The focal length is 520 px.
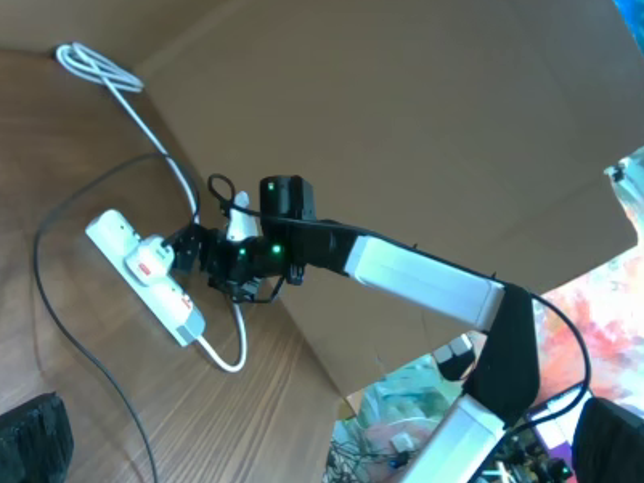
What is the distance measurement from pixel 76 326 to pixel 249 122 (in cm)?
54.6

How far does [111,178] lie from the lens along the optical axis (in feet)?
2.474

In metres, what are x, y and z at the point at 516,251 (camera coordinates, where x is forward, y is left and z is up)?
(0.962, -0.362, -0.018)

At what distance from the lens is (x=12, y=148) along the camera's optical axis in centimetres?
61.0

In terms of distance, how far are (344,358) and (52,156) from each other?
0.662 m

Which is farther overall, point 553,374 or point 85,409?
point 553,374

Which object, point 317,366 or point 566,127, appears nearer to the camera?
point 566,127

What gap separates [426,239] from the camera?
982 mm

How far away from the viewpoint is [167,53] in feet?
3.194

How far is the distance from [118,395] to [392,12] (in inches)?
29.23

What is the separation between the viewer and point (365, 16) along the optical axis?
908 millimetres

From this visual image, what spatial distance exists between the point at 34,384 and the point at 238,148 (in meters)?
0.617

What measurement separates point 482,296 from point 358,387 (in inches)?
23.30

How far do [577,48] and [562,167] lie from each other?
0.201 metres

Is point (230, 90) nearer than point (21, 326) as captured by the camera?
No

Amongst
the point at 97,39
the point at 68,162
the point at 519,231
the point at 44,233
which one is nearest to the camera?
the point at 44,233

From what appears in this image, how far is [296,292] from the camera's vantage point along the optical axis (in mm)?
1054

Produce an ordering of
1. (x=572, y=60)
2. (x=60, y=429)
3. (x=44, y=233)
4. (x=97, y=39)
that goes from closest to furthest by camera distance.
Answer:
(x=60, y=429), (x=44, y=233), (x=97, y=39), (x=572, y=60)

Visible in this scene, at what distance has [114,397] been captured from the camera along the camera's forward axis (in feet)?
1.827

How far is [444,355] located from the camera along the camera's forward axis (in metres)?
1.523

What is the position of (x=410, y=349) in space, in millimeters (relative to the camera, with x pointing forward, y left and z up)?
(1040, -176, -215)

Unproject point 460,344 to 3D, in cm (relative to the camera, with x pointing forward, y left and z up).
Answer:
(149.6, -39.8, -29.6)

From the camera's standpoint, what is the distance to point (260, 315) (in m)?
0.947
